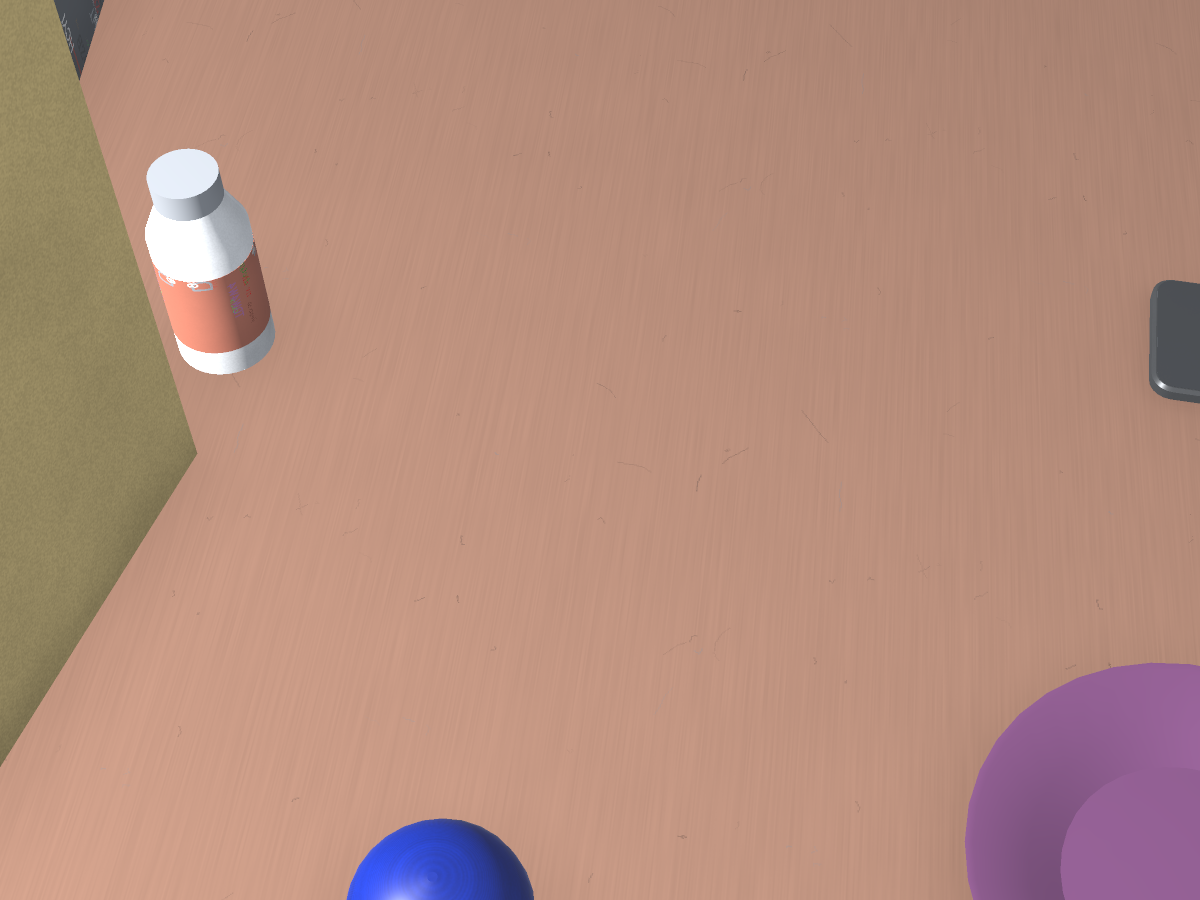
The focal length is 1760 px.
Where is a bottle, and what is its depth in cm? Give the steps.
Position in the image: (207, 265)
Edge pixels: (156, 273), (255, 249)
Apparent span = sqrt((255 - 156)**2 + (273 - 249)**2) = 102 px
Physical span ~ 4.3 cm
Depth = focal length * physical span / apparent span = 1760 * 4.3 / 102 = 74.2 cm
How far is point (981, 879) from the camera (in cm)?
63.8
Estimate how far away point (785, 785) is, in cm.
68.1
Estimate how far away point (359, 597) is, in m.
0.734
